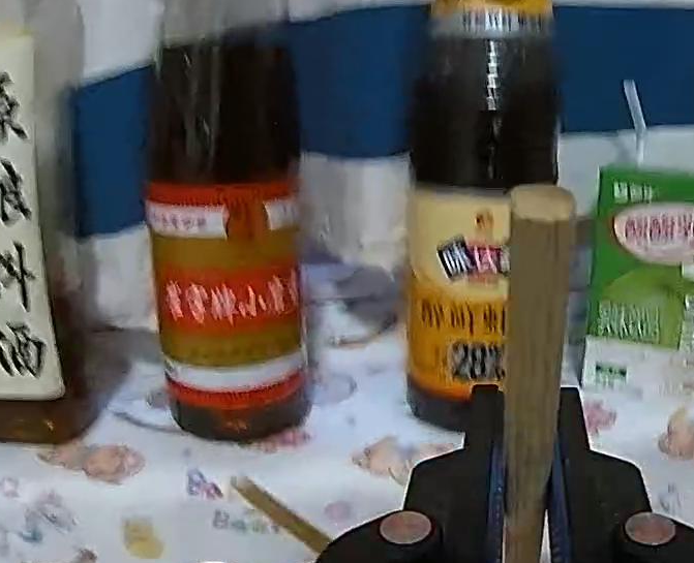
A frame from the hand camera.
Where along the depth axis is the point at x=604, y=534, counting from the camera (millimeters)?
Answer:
Approx. 77 mm.
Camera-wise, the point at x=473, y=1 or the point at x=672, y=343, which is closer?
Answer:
The point at x=473, y=1.
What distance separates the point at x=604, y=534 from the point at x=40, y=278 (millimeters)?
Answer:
Approx. 215 mm.
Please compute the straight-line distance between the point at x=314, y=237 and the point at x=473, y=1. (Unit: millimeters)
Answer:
Approx. 125 mm.
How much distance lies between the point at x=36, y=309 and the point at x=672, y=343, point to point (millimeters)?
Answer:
Approx. 269 mm.
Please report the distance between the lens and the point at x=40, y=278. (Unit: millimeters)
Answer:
Approx. 224 mm.
